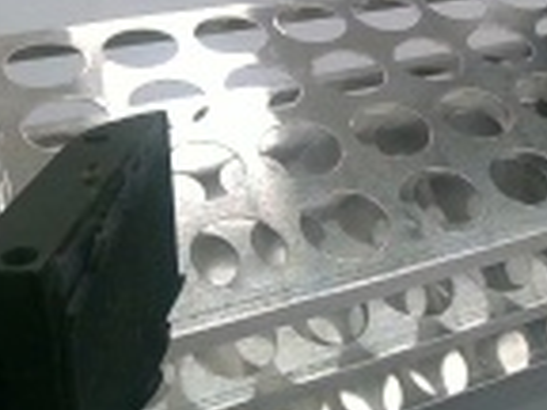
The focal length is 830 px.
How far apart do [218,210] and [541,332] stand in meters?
0.097

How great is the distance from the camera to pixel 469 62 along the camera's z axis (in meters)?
0.213

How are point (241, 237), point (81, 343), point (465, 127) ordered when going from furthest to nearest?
1. point (465, 127)
2. point (241, 237)
3. point (81, 343)

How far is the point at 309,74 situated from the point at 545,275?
0.077m

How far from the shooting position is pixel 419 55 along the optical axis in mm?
215

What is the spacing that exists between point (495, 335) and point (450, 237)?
49 mm

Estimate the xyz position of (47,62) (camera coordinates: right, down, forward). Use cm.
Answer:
(-5.5, -3.5, 20.7)

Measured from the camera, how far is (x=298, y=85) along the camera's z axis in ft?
0.661

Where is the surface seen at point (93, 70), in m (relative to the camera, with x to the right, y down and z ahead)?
(-0.043, -0.032, 0.201)

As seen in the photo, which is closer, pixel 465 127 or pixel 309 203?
pixel 309 203

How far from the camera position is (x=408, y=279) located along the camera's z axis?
16.6 centimetres

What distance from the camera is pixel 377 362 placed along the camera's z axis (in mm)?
188

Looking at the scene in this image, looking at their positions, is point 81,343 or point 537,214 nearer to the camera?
point 81,343

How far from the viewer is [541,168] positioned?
18.7 centimetres

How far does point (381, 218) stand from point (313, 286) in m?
0.024

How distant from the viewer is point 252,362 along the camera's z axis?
0.565ft

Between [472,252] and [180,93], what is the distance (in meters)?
0.078

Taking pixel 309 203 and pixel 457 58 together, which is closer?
pixel 309 203

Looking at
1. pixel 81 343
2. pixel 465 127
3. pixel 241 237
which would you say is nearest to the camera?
pixel 81 343

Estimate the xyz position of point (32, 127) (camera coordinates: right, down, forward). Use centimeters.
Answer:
(-5.2, -1.7, 18.5)

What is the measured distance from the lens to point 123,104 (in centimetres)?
19.2

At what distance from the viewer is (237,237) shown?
0.167 metres

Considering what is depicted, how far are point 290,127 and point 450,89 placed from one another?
1.75 inches
